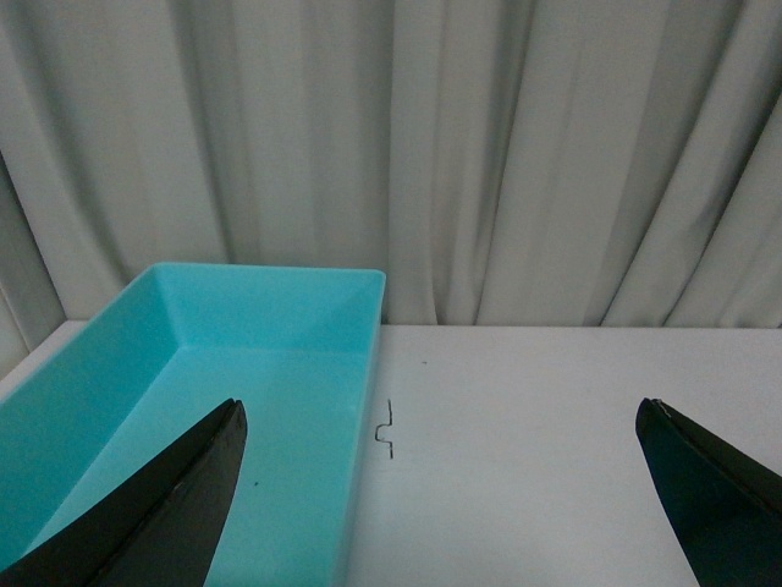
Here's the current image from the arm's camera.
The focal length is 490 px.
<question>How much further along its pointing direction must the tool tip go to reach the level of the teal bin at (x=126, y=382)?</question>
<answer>approximately 284 mm</answer>
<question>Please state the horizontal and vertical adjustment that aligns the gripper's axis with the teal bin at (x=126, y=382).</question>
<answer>260 mm to the left, then 228 mm down</answer>
